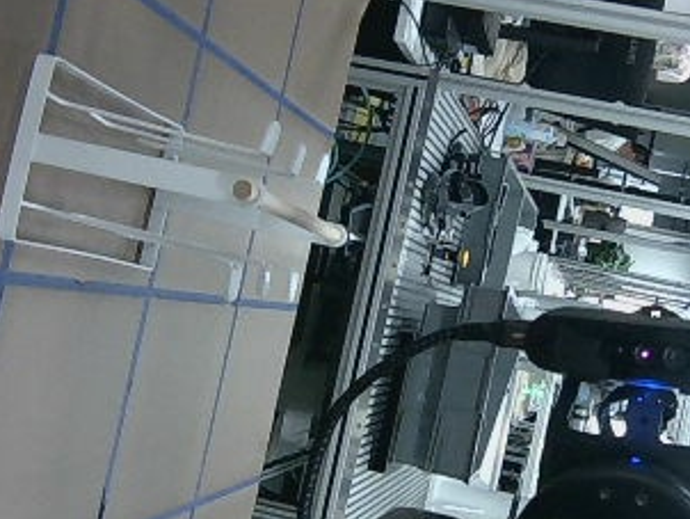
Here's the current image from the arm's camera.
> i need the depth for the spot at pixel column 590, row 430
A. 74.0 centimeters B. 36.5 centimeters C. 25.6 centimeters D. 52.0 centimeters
B
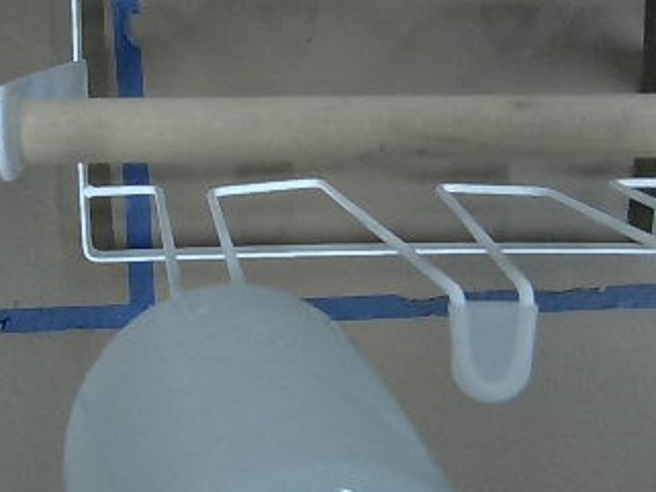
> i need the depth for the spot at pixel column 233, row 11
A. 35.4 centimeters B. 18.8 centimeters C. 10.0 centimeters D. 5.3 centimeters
A
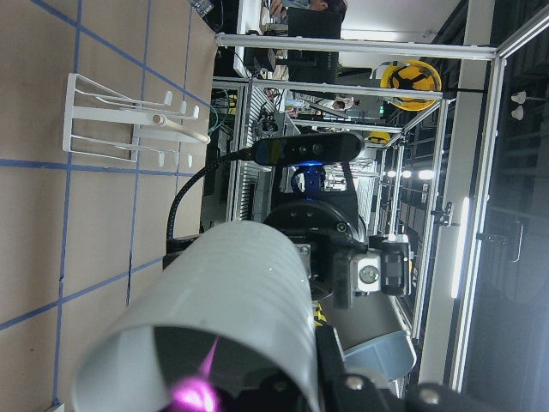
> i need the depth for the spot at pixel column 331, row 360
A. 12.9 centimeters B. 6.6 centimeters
A
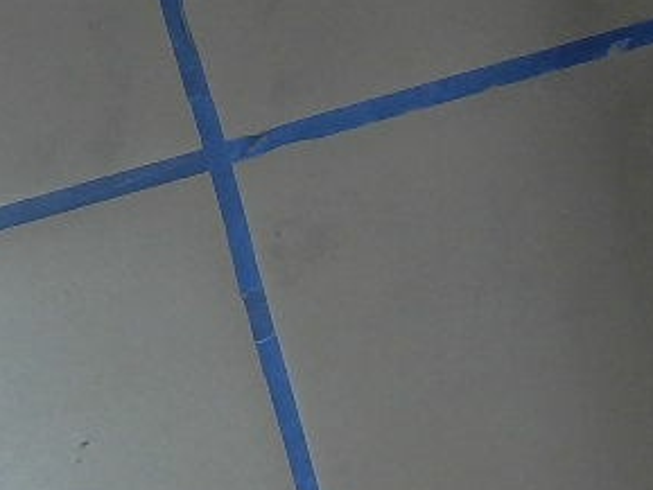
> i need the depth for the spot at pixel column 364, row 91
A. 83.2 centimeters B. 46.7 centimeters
B
